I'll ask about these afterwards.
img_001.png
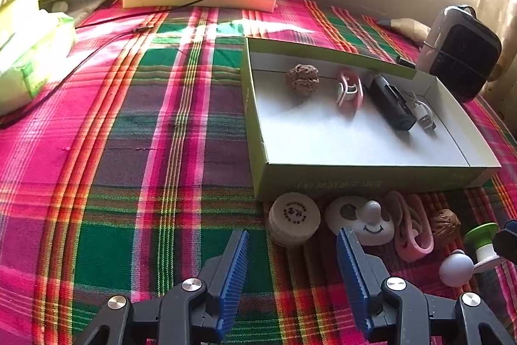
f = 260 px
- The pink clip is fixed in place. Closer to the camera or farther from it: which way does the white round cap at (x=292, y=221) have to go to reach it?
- Farther
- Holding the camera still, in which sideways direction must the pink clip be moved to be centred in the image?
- Left
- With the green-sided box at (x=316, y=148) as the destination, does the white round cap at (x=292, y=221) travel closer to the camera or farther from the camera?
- Farther
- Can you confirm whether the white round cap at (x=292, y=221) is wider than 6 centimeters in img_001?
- No
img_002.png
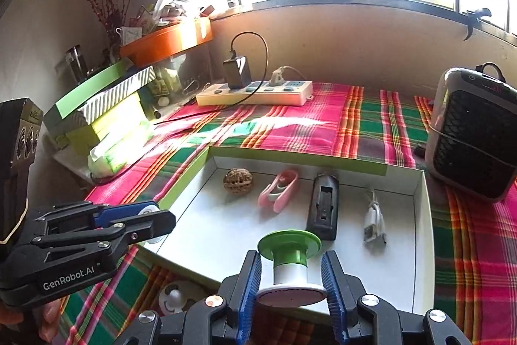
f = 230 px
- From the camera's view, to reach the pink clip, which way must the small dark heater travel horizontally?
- Left
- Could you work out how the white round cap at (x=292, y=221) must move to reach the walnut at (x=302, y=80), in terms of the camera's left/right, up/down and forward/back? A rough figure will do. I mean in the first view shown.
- 1 centimeter to the right, then 10 centimeters up, then 8 centimeters forward
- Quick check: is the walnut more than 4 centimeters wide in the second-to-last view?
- No
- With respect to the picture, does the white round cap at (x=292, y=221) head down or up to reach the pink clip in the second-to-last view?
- Up
